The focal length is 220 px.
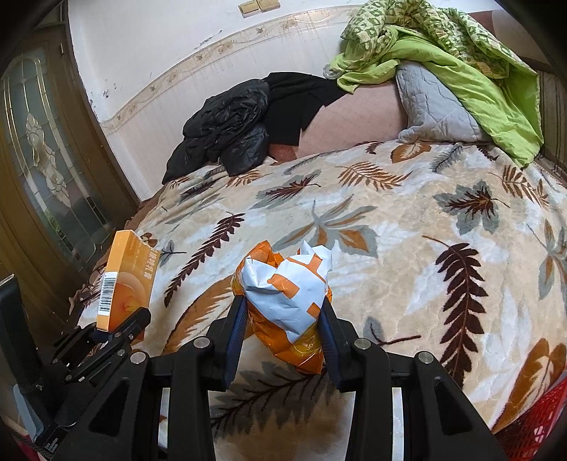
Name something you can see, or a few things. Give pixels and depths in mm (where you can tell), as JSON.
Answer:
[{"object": "red mesh basket", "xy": [535, 415]}, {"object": "crumpled orange-and-white plastic wrapper", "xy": [285, 294], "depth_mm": 98}]

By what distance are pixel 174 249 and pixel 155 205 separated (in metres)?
0.431

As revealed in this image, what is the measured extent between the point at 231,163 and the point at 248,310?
2.036 feet

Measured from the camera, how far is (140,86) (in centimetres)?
73.1

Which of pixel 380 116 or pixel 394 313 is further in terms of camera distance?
pixel 380 116

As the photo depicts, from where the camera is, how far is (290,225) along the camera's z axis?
1.141 ft

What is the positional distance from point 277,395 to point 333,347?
0.114m

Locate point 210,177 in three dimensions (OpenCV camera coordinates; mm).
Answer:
(-231, -224, 675)

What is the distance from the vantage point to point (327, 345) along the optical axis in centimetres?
8.6

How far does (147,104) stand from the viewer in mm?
803

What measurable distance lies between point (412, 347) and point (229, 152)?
68.5 cm

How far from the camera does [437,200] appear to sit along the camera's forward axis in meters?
0.263

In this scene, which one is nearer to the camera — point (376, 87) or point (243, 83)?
point (376, 87)

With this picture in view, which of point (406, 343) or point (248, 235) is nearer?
point (406, 343)

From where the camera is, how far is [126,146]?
954 millimetres

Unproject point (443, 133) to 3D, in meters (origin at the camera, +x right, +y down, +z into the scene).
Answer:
(0.435, -0.295, 0.397)

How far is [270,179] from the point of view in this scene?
545 mm

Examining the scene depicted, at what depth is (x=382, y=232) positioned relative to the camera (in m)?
0.266
